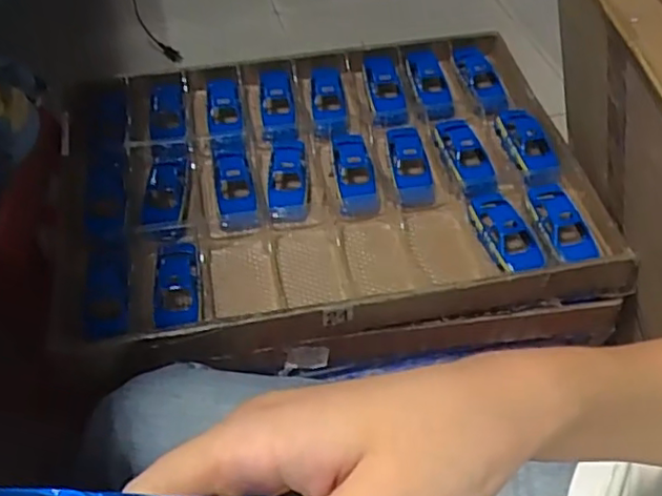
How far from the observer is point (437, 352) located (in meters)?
0.805

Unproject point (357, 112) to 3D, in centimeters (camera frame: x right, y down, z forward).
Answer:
(3.8, -18.9, 93.6)

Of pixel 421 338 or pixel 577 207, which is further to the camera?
pixel 577 207

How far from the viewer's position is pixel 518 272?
0.753m

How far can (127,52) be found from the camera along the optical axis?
5.317 ft

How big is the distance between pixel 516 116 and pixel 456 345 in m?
0.353

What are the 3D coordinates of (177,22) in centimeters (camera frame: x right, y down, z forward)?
(-37.3, -54.7, 162.1)

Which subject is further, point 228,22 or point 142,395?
point 228,22

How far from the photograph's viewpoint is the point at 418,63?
100.6 cm

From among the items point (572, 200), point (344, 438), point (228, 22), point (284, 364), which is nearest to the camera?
point (344, 438)

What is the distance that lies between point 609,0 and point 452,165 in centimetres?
29.5

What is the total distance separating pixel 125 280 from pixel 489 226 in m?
0.437

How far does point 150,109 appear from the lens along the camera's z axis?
37.14 inches

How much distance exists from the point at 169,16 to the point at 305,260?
1045 millimetres

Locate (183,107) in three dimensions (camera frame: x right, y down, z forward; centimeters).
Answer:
(-21.0, -20.0, 95.2)

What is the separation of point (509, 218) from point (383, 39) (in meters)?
1.082

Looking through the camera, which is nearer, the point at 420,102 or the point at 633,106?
the point at 633,106

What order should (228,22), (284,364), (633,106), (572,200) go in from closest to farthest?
(633,106), (284,364), (572,200), (228,22)

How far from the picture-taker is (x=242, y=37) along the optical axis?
1695 mm

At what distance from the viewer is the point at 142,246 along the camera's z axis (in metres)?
0.789

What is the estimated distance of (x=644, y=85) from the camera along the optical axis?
2.005 feet

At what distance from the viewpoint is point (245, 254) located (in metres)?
0.813

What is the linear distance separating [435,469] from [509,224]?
678 mm
